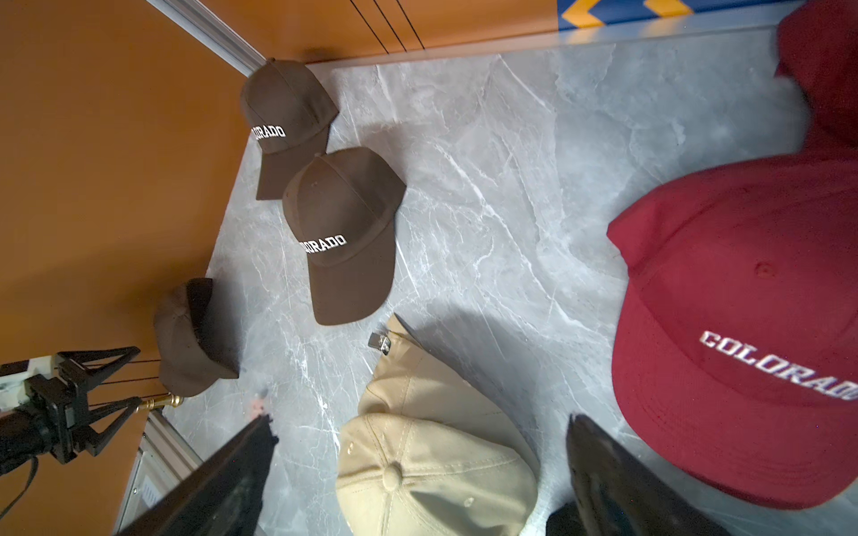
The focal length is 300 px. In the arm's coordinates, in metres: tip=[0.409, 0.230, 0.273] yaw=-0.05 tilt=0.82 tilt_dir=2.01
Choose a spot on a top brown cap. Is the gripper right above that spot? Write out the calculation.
Top brown cap: at (344, 194)
Going straight down, the gripper lands at: (531, 369)
Offset right in the image ≈ -0.188 m
Offset up in the image ≈ 0.187 m
Image right, in the arm's axes = (cos(yaw), sin(yaw)) = (cos(-0.05), sin(-0.05)) = (0.999, -0.050)
Image up, in the arm's axes = (-sin(yaw), cos(yaw)) = (0.050, 0.999)
Move = offset right × image right + offset up × image up = -0.188 × (0.999, -0.050) + 0.187 × (0.050, 0.999) = (-0.178, 0.196) m
Goal = tip + move = (0.409, 0.230) + (-0.178, 0.196) = (0.231, 0.426) m
Distance to move = √((-0.178)² + 0.196²) = 0.265 m
Lined up (within 0.02 m)? 0.265 ≥ 0.02, so no
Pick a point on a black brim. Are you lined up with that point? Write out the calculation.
Black brim: at (350, 287)
Going straight down, the gripper lands at: (531, 369)
Offset right in the image ≈ -0.222 m
Offset up in the image ≈ 0.092 m
Image right, in the arm's axes = (cos(yaw), sin(yaw)) = (cos(-0.05), sin(-0.05)) = (0.999, -0.050)
Image up, in the arm's axes = (-sin(yaw), cos(yaw)) = (0.050, 0.999)
Move = offset right × image right + offset up × image up = -0.222 × (0.999, -0.050) + 0.092 × (0.050, 0.999) = (-0.217, 0.103) m
Goal = tip + move = (0.409, 0.230) + (-0.217, 0.103) = (0.192, 0.333) m
Distance to move = √((-0.217)² + 0.103²) = 0.240 m
Lined up (within 0.02 m)? 0.240 ≥ 0.02, so no
